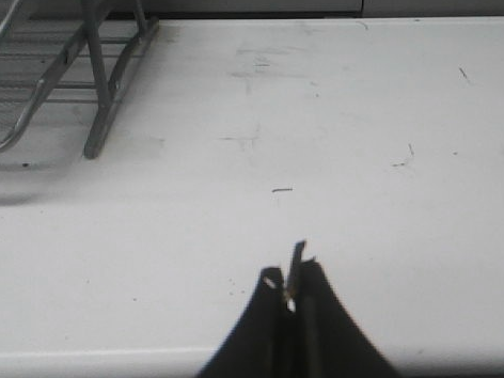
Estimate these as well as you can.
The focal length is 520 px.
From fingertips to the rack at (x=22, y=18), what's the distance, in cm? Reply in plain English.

The distance from the fingertips to the rack at (x=22, y=18) is 31.3 cm.

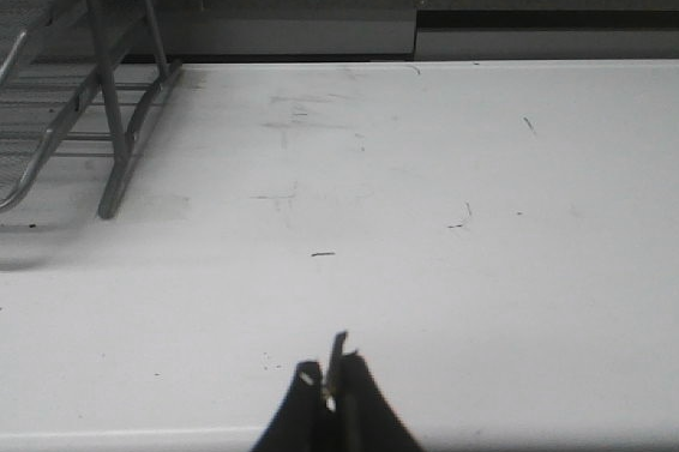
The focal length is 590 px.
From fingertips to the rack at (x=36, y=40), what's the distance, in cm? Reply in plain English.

The distance from the fingertips to the rack at (x=36, y=40) is 32.5 cm.

